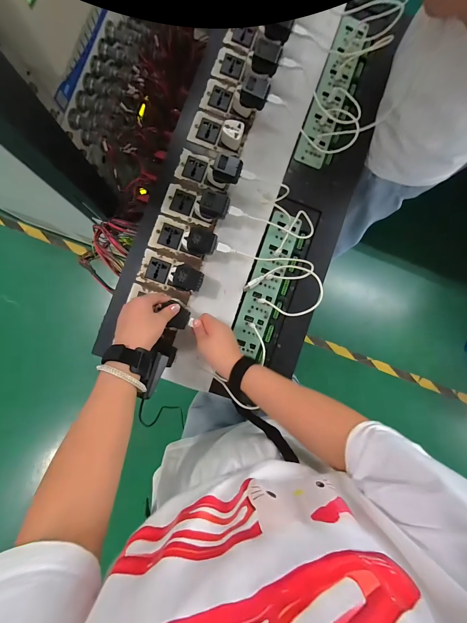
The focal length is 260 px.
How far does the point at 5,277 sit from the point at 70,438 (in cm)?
144.4

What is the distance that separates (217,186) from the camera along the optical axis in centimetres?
51.4

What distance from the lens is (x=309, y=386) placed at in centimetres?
133.7

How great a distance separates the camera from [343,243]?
954 mm

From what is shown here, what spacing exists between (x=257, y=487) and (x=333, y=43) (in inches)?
31.56

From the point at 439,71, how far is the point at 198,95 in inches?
15.63

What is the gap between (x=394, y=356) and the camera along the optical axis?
148.5 centimetres

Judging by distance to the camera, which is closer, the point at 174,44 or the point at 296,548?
the point at 296,548

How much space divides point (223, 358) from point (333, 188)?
420mm

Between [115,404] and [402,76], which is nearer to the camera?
[115,404]

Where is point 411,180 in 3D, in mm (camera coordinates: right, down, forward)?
(374, -275, 554)

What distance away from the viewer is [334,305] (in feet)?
4.466

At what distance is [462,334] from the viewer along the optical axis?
4.569 feet

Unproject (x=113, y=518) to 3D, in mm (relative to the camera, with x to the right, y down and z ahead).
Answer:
(-234, 404, 515)

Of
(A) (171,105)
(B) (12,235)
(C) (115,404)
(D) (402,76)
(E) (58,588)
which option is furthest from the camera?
(B) (12,235)

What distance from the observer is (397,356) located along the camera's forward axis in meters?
1.484

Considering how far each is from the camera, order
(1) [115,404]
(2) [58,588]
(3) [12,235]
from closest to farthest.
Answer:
1. (2) [58,588]
2. (1) [115,404]
3. (3) [12,235]

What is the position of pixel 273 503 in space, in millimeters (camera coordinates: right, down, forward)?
(36, 173, 238)

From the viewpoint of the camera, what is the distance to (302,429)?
14.59 inches

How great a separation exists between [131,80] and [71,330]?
1.113 meters

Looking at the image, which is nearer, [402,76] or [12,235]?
[402,76]

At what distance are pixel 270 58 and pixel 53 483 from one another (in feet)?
2.293

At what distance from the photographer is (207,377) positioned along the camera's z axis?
0.503 m
